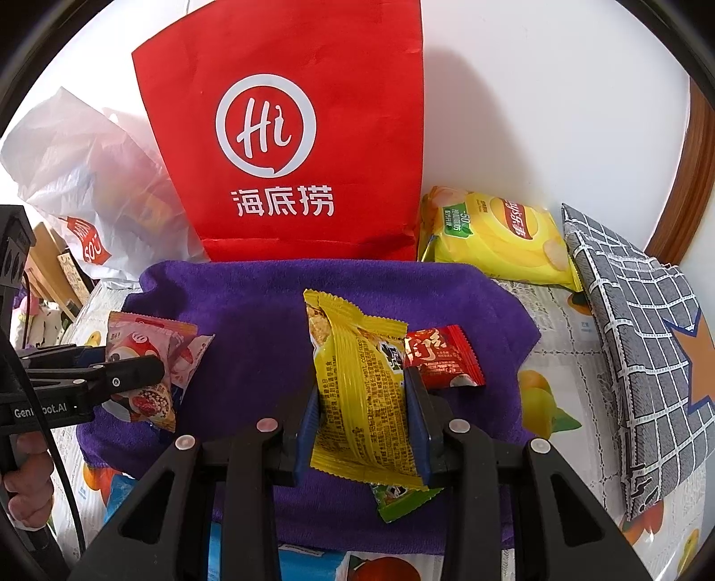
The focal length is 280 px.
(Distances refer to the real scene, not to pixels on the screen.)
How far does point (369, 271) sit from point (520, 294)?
5.94 inches

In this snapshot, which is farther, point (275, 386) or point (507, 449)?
point (275, 386)

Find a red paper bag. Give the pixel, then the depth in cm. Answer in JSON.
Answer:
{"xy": [295, 134], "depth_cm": 15.8}

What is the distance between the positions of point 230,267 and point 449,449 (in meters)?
0.240

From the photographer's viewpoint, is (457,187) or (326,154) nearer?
(326,154)

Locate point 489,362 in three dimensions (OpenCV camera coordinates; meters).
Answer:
(0.087, 0.041, 0.174)

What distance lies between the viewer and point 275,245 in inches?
9.43

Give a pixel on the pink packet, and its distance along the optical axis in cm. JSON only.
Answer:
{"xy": [139, 338], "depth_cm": 13.8}

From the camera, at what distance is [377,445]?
94 mm

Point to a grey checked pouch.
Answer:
(644, 340)

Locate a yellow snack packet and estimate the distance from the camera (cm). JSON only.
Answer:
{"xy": [358, 385], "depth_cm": 9.9}

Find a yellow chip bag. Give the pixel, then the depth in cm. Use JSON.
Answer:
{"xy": [496, 237], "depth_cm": 23.4}

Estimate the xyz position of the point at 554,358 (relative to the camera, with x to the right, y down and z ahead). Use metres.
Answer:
(0.163, 0.047, 0.191)

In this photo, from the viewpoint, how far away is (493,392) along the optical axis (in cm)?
15.9

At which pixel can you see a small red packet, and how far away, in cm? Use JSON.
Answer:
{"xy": [440, 355], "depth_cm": 17.5}

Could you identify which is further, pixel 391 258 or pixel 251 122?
pixel 391 258

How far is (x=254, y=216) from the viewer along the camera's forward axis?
0.722 ft

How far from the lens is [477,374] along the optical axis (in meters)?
0.172

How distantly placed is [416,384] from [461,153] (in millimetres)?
278

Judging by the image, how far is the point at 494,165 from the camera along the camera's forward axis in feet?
0.884

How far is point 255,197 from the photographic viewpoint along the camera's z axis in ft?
0.670

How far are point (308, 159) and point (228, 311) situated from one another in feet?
0.518

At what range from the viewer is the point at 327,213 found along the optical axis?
0.205m
